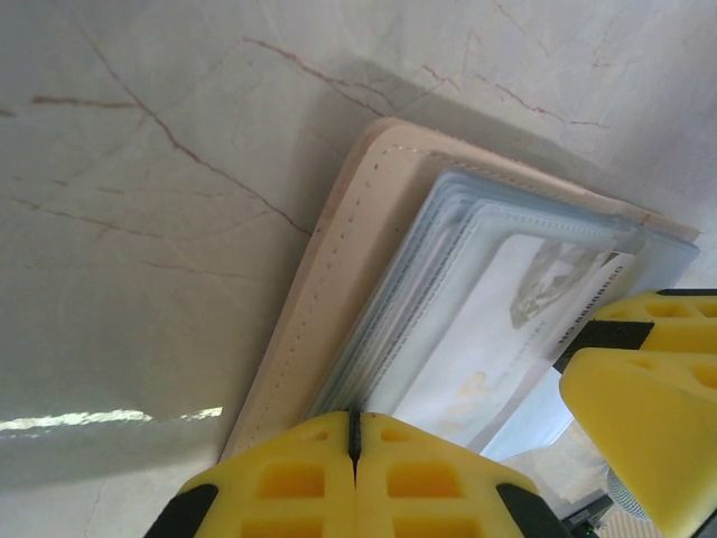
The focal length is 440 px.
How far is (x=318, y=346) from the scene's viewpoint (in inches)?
3.19

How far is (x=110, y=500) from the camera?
3.19 inches

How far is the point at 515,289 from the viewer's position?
9.8cm

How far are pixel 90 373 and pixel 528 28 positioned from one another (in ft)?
0.30

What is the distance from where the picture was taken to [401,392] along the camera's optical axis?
0.10 m

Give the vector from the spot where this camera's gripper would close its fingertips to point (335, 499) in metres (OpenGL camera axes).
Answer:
(-0.003, 0.005, 0.035)

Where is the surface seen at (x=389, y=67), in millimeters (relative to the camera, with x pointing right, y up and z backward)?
(5, 30, -65)

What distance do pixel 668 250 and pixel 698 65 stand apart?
0.175 feet

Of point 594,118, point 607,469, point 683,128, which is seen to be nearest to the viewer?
point 594,118

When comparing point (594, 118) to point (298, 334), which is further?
point (594, 118)

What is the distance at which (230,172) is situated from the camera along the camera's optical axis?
0.198 feet

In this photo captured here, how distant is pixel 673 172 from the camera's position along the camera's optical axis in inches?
5.40

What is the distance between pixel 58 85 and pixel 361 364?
0.207 feet

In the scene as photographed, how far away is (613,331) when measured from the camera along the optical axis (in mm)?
121

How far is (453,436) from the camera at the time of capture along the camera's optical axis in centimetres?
12.5

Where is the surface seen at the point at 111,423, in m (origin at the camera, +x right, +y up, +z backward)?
(-0.040, -0.025, -0.072)

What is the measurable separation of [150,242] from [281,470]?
0.04m

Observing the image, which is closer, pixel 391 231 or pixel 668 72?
pixel 391 231

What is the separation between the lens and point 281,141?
0.203 ft

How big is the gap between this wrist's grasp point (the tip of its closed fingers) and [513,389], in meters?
0.06

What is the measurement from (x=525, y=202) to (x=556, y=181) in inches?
0.86

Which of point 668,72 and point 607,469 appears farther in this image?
point 607,469

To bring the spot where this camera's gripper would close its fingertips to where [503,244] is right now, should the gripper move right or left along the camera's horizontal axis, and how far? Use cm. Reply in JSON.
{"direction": "right", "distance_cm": 2.9}

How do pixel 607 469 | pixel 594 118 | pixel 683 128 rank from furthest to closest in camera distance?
pixel 607 469 > pixel 683 128 > pixel 594 118

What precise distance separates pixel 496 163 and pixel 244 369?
0.206 feet

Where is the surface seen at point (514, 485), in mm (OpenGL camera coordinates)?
(23, -30, -61)

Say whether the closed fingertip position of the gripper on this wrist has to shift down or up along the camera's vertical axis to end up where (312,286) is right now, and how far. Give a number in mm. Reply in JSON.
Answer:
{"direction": "up", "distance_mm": 32}
